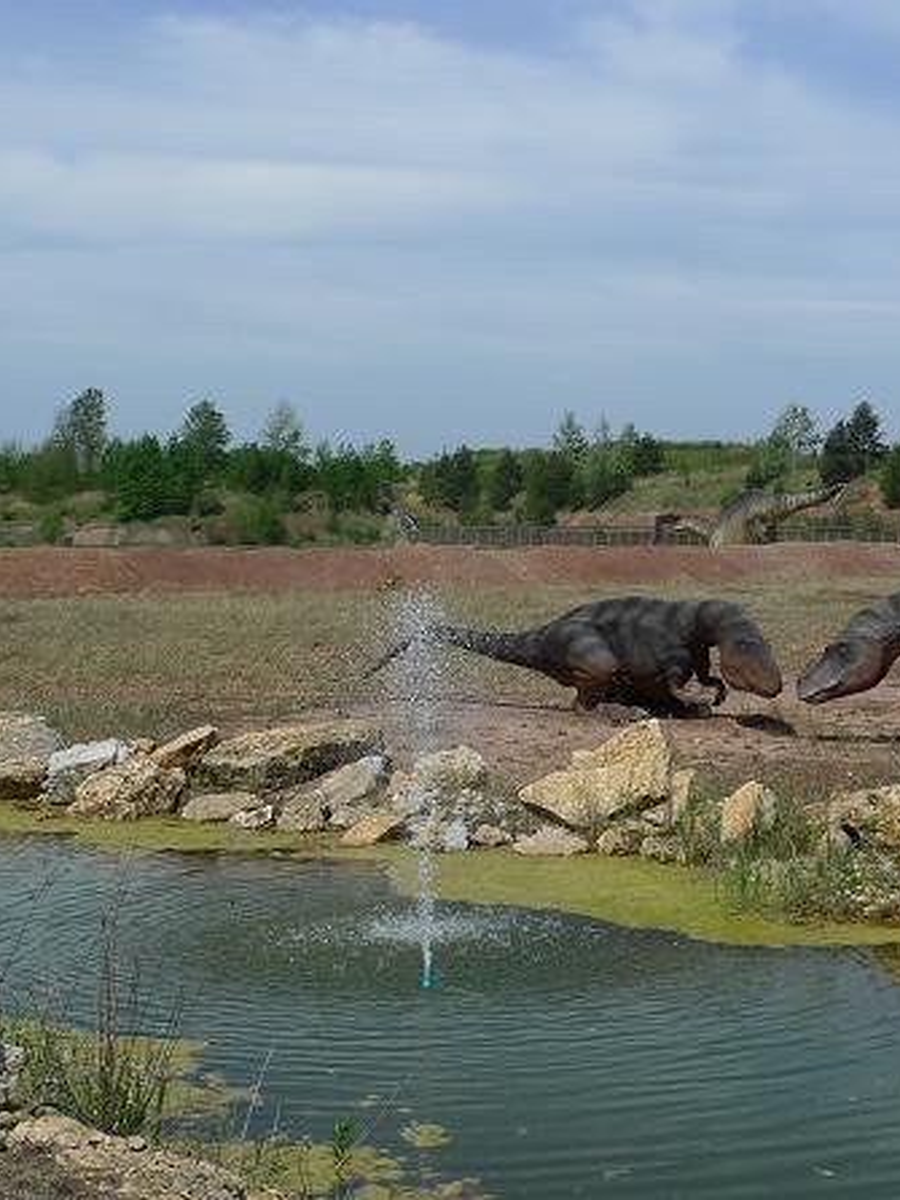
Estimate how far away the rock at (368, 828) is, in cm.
1112.5
